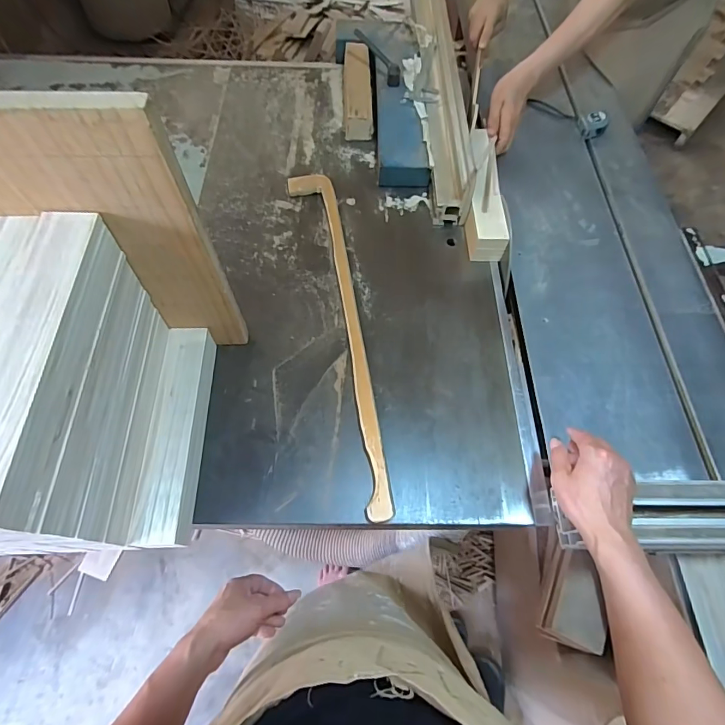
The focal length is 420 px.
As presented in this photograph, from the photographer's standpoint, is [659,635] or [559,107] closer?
[659,635]

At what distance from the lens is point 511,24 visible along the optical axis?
1245 mm

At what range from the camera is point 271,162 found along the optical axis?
0.914 m

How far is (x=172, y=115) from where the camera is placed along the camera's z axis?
39.51 inches

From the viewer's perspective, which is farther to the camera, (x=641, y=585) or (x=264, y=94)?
(x=264, y=94)

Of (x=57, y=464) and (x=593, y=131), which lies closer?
(x=57, y=464)

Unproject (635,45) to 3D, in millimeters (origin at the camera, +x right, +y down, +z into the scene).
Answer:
(673, -782, 1033)

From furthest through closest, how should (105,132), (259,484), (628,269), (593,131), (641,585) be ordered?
(593,131), (628,269), (259,484), (641,585), (105,132)

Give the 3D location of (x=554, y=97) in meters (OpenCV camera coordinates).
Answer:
(0.495, -0.684, 1.080)

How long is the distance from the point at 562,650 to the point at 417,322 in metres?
0.781

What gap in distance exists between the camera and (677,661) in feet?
1.224

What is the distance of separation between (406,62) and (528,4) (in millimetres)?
664

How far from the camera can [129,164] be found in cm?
39.2

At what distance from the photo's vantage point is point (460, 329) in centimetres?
73.2

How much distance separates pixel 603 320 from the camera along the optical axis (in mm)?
741

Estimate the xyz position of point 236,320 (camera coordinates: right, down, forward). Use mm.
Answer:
(-193, -65, 642)

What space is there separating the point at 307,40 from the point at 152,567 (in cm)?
232.0

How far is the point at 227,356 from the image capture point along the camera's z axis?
2.274 feet

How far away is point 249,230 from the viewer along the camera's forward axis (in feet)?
2.701

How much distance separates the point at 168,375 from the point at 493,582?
3.963 feet

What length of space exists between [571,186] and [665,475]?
62.5cm

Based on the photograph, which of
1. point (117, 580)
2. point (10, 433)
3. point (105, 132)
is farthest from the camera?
point (117, 580)

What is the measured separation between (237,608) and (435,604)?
16.33 inches
